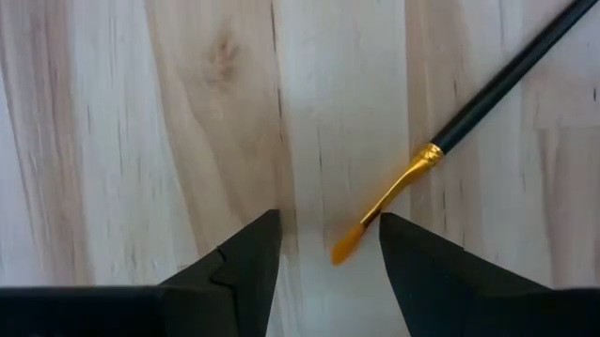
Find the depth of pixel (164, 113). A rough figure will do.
Roughly 4 in from the viewpoint.
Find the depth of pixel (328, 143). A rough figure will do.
Roughly 4 in from the viewpoint.
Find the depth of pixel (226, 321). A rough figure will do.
Roughly 2 in from the viewpoint.
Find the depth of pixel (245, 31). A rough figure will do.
Roughly 4 in from the viewpoint.
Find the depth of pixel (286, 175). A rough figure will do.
Roughly 4 in from the viewpoint.
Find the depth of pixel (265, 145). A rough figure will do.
Roughly 4 in from the viewpoint.
